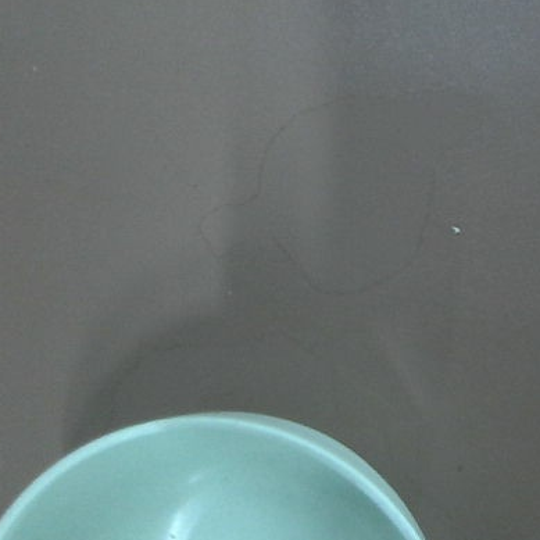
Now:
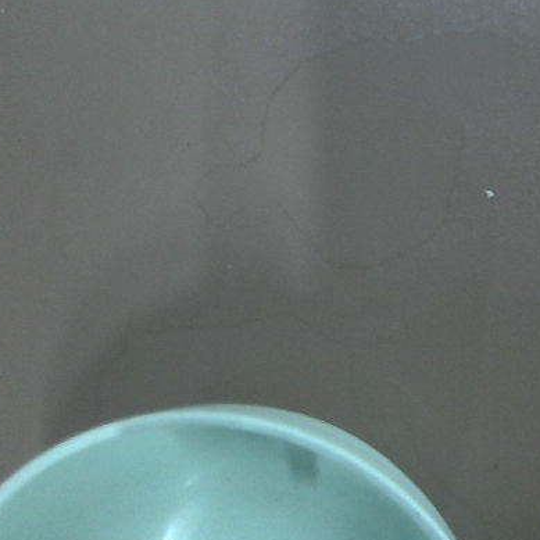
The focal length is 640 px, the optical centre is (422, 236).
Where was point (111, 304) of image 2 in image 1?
[126, 324]
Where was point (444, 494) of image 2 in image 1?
[416, 493]
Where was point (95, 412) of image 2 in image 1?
[110, 419]
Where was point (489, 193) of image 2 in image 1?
[456, 229]
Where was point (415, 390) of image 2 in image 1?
[392, 401]
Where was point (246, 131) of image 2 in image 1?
[246, 174]
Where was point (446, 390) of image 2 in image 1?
[418, 401]
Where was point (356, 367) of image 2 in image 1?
[340, 380]
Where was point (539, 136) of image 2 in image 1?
[500, 181]
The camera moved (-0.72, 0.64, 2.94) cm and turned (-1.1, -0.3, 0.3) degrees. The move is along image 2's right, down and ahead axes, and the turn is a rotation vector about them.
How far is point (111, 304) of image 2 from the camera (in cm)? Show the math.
Same point in image 1: (126, 324)
Lens distortion: small
Without the rotation = (126, 324) rotated by (1.1, 0.3, -0.3) degrees = (131, 313)
Shift in x = 131 − 111 = 20 px
Pixels from centre = 131 − 422 = -291 px
Depth = (focal length × move right − pixels from centre × move ahead) ÷ shift = (640 × (-0.72) − (-291) × 2.94) ÷ 20 = (-460.8 − (-855.54)) ÷ 20 = 394.74 ÷ 20 = 19.7 cm
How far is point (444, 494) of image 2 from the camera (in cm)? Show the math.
Same point in image 1: (416, 493)
Lens distortion: small
Without the rotation = (416, 493) rotated by (1.1, 0.3, -0.3) degrees = (421, 479)
Shift in x = 421 − 444 = -23 px
Pixels from centre = 421 − 422 = -1 px
Depth = (focal length × move right − pixels from centre × move ahead) ÷ shift = (640 × (-0.72) − (-1) × 2.94) ÷ (-23) = (-460.8 − (-2.94)) ÷ (-23) = -457.86 ÷ (-23) = 19.9 cm
